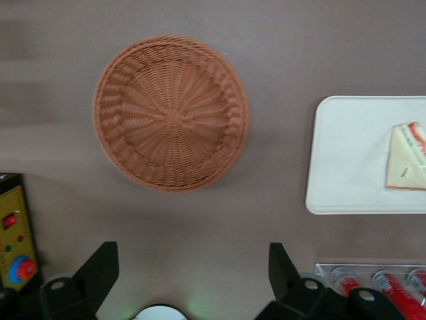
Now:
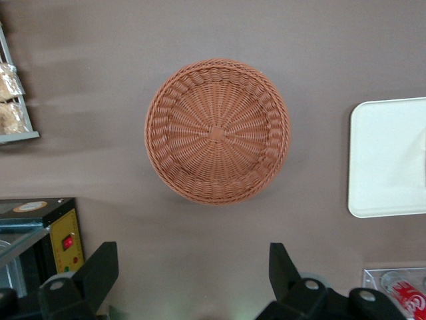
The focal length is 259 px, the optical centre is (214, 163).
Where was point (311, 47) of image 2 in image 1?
[280, 31]
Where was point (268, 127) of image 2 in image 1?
[228, 114]
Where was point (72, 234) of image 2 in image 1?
[17, 212]
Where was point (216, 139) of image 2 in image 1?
[172, 123]
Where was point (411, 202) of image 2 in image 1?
[368, 202]
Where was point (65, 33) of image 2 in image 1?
out of view
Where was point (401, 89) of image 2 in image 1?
[370, 85]
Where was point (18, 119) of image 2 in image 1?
out of view
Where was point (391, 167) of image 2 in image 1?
[352, 166]
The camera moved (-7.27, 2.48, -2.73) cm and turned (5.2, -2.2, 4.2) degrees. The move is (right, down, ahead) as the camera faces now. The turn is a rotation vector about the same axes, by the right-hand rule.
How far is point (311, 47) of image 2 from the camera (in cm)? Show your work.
Match in image 1: (280, 31)
Lens distortion: small
With the camera's turn undone = (280, 31) rotated by (-5.2, 2.2, -4.2) degrees = (279, 54)
Shift in x = 279 - 311 = -32 px
Pixels from centre = 279 - 214 = 65 px
Depth = (focal length * move right - pixels from centre * move ahead) / shift = (259 * (-7.27) - 65 * (-2.73)) / (-32) = (-1882.93 - (-177.45)) / (-32) = -1705.48 / (-32) = 53.3 cm
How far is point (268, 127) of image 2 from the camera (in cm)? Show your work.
Match in image 1: (228, 114)
Lens distortion: small
With the camera's turn undone = (228, 114) rotated by (-5.2, 2.2, -4.2) degrees = (235, 137)
Shift in x = 235 - 268 = -33 px
Pixels from centre = 235 - 214 = 21 px
Depth = (focal length * move right - pixels from centre * move ahead) / shift = (259 * (-7.27) - 21 * (-2.73)) / (-33) = (-1882.93 - (-57.33)) / (-33) = -1825.6 / (-33) = 55.3 cm
